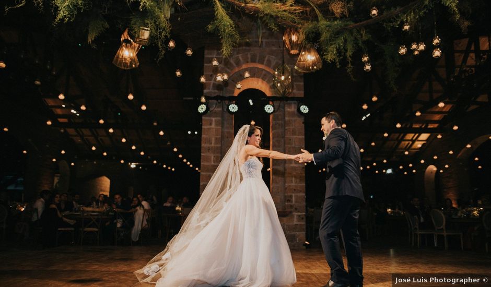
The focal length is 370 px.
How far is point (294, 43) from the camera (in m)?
5.330
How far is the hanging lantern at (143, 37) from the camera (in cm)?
401.2
